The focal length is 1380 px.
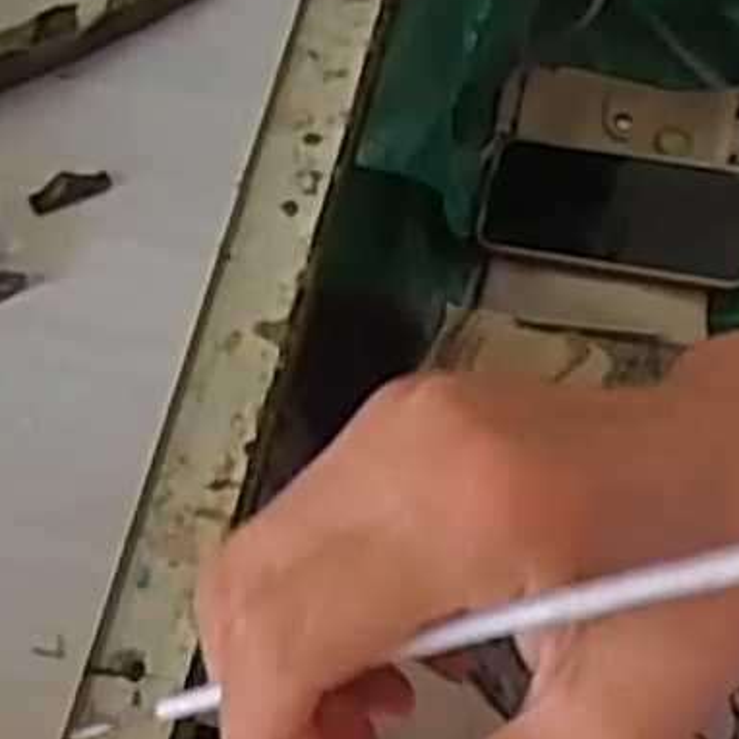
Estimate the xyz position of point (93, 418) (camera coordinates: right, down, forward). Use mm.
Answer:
(-75, 14, 376)

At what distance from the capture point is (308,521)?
0.244 metres

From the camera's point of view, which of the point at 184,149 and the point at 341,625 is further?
the point at 184,149

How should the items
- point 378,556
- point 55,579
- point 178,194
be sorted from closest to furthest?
point 378,556
point 55,579
point 178,194

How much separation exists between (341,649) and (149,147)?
224 mm

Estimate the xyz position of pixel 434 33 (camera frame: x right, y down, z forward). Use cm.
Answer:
(3.2, -16.4, 68.9)

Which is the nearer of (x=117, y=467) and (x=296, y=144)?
(x=117, y=467)

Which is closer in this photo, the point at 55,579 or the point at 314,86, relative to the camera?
the point at 55,579

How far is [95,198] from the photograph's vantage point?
403 mm

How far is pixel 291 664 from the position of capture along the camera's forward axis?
224 mm

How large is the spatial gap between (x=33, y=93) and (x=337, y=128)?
91mm

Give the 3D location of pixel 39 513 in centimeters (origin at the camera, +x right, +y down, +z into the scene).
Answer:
(-8.7, 3.8, 36.3)

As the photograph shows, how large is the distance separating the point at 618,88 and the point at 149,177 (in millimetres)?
559

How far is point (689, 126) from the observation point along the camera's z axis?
889mm

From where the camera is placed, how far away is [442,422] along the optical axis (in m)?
0.231

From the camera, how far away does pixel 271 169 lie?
0.420 m

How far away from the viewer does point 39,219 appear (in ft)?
1.316

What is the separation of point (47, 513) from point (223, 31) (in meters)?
0.160

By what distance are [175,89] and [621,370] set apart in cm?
22.7

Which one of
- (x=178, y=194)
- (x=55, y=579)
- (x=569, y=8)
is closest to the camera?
(x=55, y=579)

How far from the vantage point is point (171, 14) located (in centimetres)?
42.7

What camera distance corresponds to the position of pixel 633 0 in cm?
89.4

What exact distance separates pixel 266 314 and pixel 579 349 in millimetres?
201
